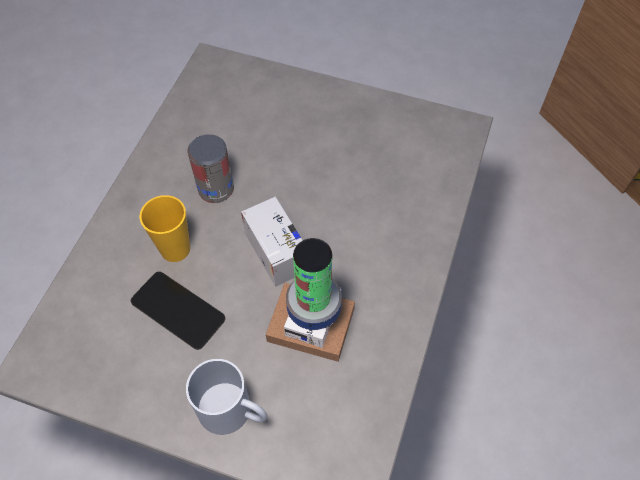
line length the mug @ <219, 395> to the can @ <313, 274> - 28.2 cm
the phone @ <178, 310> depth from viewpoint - 112.8 cm
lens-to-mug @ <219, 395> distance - 105.8 cm
